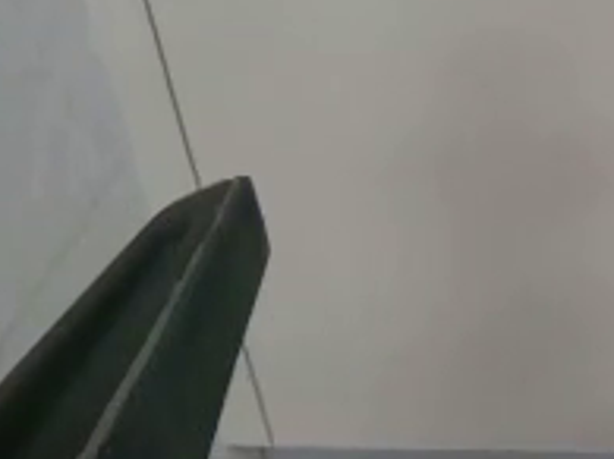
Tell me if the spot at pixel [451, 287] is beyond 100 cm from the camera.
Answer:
nope
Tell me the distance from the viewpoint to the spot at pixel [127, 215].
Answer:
65.6 cm.
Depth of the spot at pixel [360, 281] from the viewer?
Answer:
Roughly 67.6 cm from the viewpoint.
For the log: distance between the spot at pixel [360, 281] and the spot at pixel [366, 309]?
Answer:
Looks like 2.4 cm.
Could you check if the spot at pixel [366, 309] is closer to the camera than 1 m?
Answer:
yep
